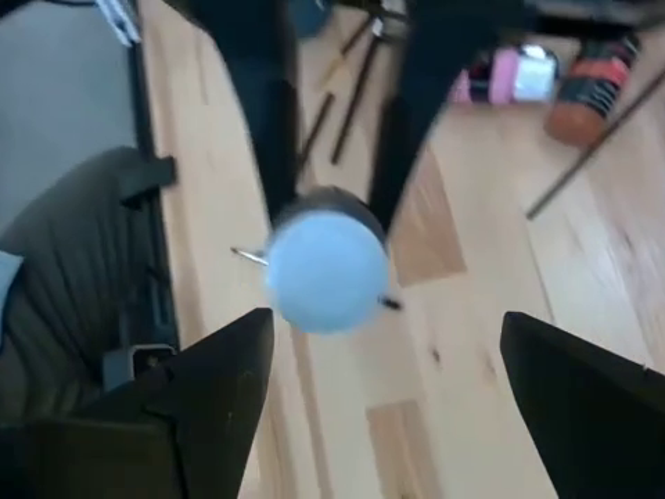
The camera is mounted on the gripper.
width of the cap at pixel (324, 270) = 2.6 centimeters
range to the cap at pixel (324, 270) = 9.5 centimeters
